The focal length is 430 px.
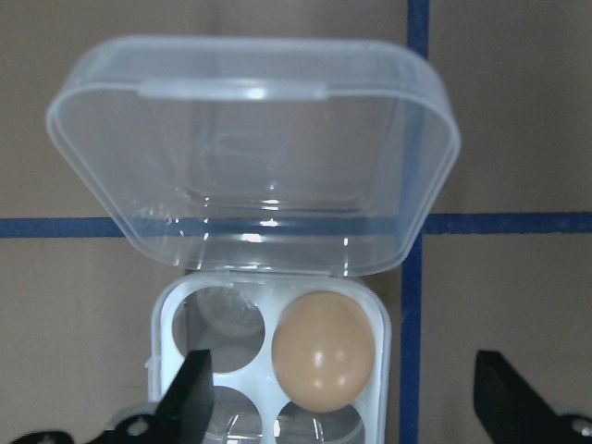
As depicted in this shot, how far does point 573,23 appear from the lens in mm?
178

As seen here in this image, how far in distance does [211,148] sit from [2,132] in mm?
97

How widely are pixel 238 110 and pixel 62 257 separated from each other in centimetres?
10.8

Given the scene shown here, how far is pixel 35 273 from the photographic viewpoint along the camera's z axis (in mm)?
201

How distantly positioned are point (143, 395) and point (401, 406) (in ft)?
0.405

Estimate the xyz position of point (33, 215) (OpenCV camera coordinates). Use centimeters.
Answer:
(-12.3, -0.3, 19.7)

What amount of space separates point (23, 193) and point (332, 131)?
0.472 feet

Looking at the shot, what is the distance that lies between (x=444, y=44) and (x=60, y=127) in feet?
0.548

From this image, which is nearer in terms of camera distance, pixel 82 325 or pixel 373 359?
pixel 373 359

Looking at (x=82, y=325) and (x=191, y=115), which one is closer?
(x=191, y=115)

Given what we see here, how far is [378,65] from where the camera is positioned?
0.179 m

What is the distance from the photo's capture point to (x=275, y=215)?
19.0cm

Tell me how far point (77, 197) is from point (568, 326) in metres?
0.231

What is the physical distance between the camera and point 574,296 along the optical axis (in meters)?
0.191

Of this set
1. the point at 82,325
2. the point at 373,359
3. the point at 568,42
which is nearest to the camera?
the point at 373,359

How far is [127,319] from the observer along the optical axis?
0.662ft

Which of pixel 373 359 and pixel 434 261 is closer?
pixel 373 359

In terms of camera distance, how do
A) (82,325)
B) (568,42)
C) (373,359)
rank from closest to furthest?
(373,359) → (568,42) → (82,325)

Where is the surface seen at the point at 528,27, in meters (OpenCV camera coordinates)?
(0.096, -0.082, 0.179)

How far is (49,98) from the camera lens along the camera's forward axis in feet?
0.624

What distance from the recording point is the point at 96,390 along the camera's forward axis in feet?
0.679

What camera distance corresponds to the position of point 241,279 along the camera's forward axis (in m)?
0.166

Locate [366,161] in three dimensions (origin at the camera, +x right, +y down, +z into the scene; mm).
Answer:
(29, -26, 185)
